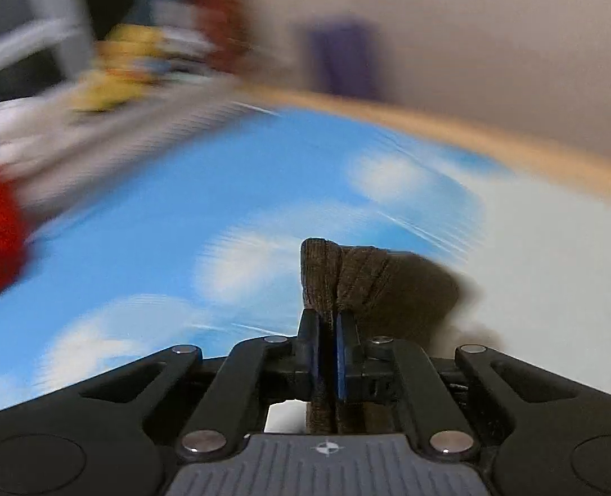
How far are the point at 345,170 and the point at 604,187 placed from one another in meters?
0.46

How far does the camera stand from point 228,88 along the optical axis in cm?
138.7

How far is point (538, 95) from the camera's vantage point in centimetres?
87.7

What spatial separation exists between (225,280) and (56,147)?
100.8cm

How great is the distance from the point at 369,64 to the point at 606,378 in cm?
120.3

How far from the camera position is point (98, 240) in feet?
2.72

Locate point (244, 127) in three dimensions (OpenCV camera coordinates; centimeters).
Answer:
(-18.1, -35.0, 118.7)

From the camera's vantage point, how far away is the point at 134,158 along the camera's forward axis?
1.26 metres

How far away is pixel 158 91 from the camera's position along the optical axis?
140.2 cm

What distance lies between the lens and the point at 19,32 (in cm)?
155.7

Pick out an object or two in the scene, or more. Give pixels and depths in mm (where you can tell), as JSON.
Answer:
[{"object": "sheet", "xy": [220, 192], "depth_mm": 854}, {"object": "pants", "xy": [366, 287]}]

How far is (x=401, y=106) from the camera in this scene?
4.166 ft

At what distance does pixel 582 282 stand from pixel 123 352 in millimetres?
569

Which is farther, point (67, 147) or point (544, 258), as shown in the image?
point (67, 147)

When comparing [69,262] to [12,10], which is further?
[12,10]

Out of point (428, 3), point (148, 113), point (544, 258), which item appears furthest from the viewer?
point (148, 113)

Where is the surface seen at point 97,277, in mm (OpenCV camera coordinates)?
(-379, 59, 700)

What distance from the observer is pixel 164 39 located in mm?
1387
